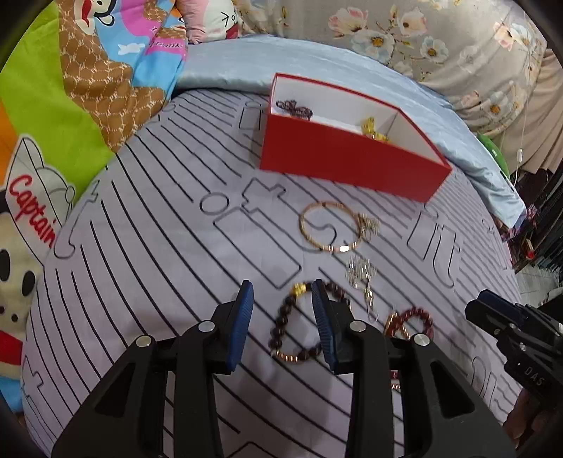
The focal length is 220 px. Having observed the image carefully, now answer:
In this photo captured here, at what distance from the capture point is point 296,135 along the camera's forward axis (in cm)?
18.4

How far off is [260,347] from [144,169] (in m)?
0.204

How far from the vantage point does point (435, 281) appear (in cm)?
17.9

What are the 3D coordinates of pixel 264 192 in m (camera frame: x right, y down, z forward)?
(-0.017, -0.034, 0.201)

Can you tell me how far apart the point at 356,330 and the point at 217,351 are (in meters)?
0.052

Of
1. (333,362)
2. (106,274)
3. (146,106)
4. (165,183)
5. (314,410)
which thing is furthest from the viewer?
(146,106)

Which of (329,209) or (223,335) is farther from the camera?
(329,209)

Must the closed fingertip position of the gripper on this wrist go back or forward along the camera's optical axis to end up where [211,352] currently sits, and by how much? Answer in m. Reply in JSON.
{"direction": "back", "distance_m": 0.065}

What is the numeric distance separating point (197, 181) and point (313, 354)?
0.584 ft

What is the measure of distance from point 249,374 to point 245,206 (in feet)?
0.440

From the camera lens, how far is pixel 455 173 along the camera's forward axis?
0.346m

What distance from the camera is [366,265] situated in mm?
176

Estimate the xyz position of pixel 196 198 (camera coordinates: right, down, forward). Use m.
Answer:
(-0.076, -0.027, 0.182)

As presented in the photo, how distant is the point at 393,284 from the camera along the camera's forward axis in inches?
6.69

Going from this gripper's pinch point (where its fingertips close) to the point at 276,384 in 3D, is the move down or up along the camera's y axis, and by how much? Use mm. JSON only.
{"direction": "down", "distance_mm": 64}

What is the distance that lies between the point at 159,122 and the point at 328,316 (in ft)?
1.043

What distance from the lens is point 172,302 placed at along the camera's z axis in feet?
0.423

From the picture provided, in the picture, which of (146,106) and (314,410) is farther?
(146,106)

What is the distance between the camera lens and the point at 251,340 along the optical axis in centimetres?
12.7

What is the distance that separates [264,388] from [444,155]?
1.797ft

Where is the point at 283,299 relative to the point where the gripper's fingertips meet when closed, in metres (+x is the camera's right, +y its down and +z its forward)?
(0.001, 0.015, 0.016)

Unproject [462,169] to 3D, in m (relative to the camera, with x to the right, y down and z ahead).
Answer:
(0.463, -0.152, 0.394)

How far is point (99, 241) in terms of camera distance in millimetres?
136

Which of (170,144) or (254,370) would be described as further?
(170,144)

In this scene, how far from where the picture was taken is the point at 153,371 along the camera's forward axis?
53 millimetres

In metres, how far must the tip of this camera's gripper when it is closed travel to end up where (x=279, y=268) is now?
0.030

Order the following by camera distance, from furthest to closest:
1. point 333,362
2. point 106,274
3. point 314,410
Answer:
point 106,274 > point 314,410 > point 333,362
